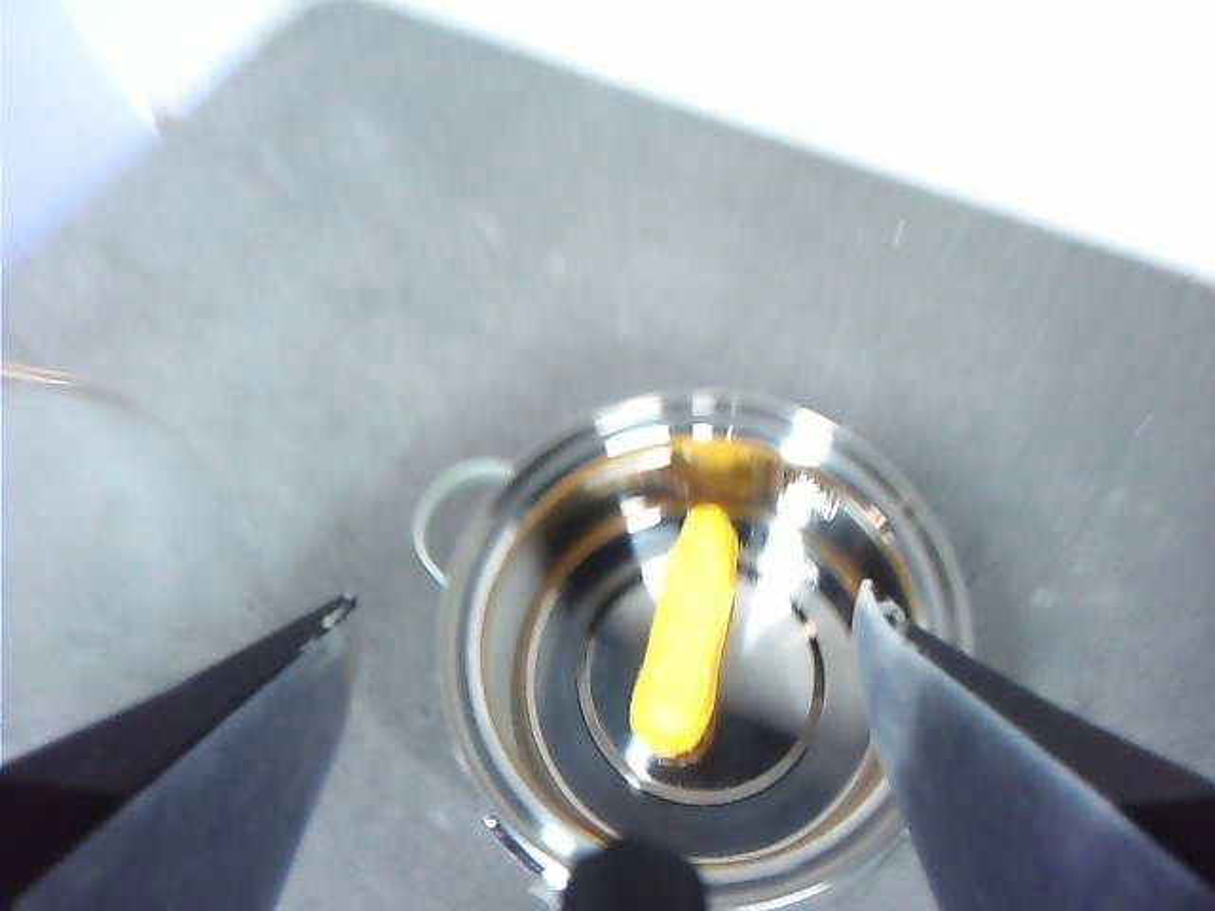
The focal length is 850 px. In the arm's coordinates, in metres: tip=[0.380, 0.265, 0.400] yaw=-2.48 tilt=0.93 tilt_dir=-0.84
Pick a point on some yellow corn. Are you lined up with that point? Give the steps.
Yellow corn: at (672, 703)
Spot straight below the gripper: (681, 878)
Gap right in the picture ≈ 0.000 m
Gap up in the picture ≈ 0.068 m
Picture right, in the arm's axes = (cos(yaw), sin(yaw)) = (cos(-2.48), sin(-2.48)) = (-0.789, -0.614)
Picture up, in the arm's axes = (-sin(yaw), cos(yaw)) = (0.614, -0.789)
Move = gap right · picture right + gap up · picture up = 0.000 · (-0.789, -0.614) + 0.068 · (0.614, -0.789) = (0.042, -0.054) m
Target = tip + move = (0.380, 0.265) + (0.042, -0.054) = (0.422, 0.211) m
Distance to move = √(0.042² + (-0.054)²) = 0.068 m
Lined up (within 0.02 m)? 0.068 ≥ 0.02, so no
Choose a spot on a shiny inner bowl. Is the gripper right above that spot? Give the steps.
Shiny inner bowl: at (783, 805)
Spot straight below the gripper: (681, 878)
Gap right in the picture ≈ 0.054 m
Gap up in the picture ≈ 0.030 m
Picture right, in the arm's axes = (cos(yaw), sin(yaw)) = (cos(-2.48), sin(-2.48)) = (-0.789, -0.614)
Picture up, in the arm's axes = (-sin(yaw), cos(yaw)) = (0.614, -0.789)
Move = gap right · picture right + gap up · picture up = 0.054 · (-0.789, -0.614) + 0.030 · (0.614, -0.789) = (-0.024, -0.057) m
Target = tip + move = (0.380, 0.265) + (-0.024, -0.057) = (0.356, 0.208) m
Distance to move = √((-0.024)² + (-0.057)²) = 0.062 m
Lined up (within 0.02 m)? 0.062 ≥ 0.02, so no
